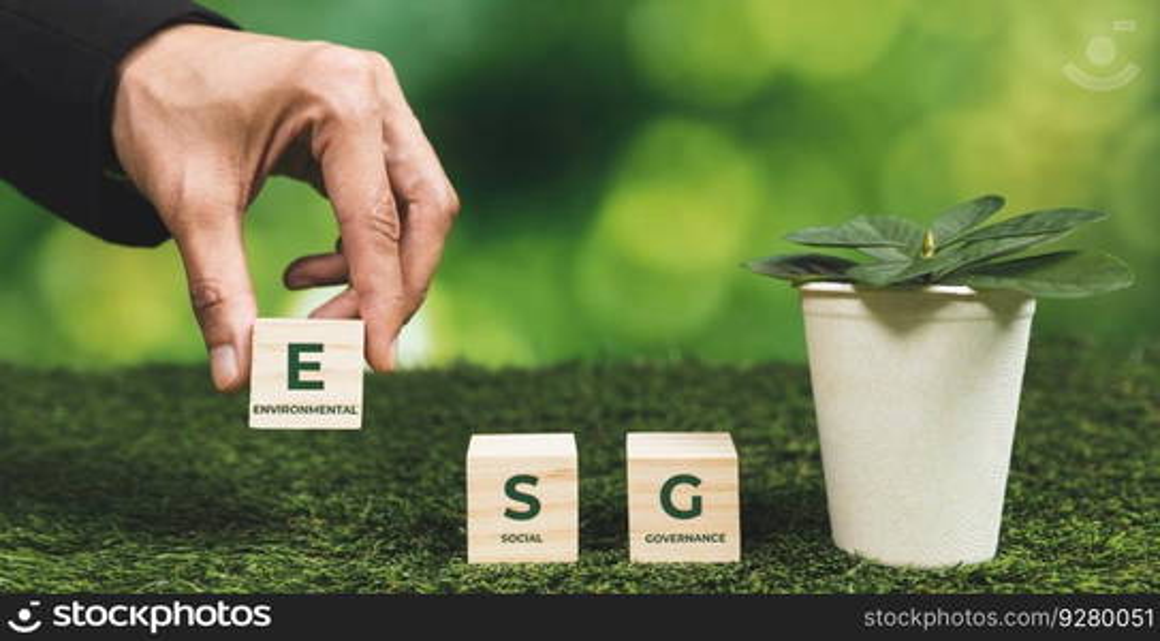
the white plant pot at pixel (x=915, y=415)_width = 3.7 inches
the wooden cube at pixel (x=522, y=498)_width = 1.5 inches
